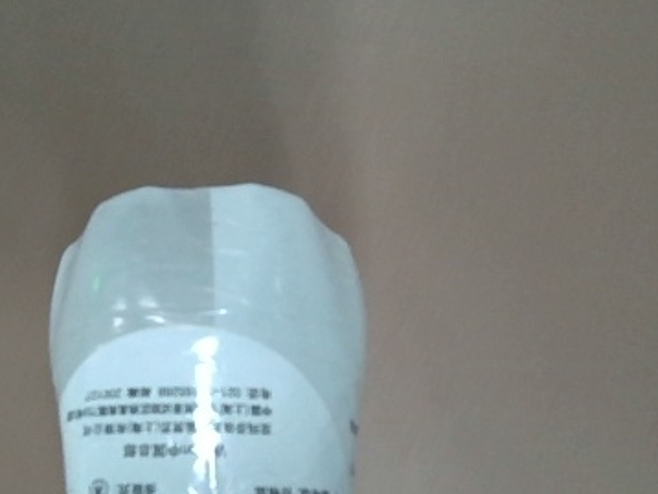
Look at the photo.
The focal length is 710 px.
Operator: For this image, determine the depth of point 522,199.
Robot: Looks like 26.7 centimeters.
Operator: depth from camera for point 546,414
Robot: Somewhere near 27.2 centimeters.
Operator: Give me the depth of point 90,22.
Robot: The camera is 25.2 centimeters from point 90,22.
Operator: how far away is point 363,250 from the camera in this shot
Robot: About 26.3 centimeters from the camera.
